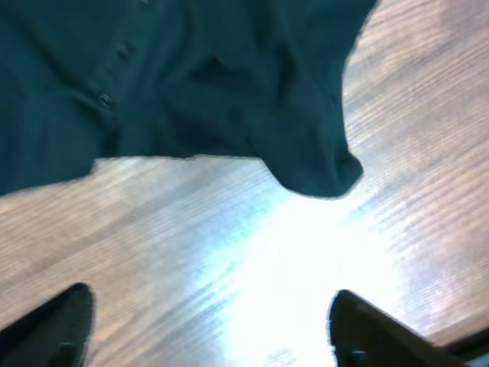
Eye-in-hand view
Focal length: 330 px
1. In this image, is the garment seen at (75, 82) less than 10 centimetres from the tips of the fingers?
No.
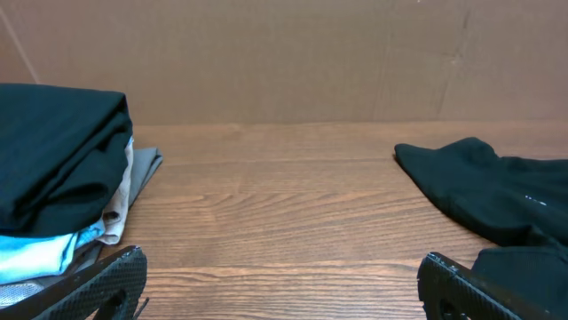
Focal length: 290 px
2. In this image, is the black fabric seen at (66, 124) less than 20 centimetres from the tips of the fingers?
No.
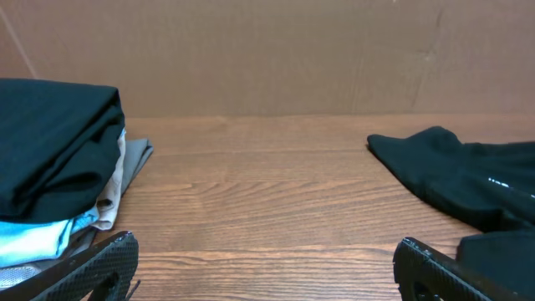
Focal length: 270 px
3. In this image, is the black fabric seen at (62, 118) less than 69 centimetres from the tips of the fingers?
Yes.
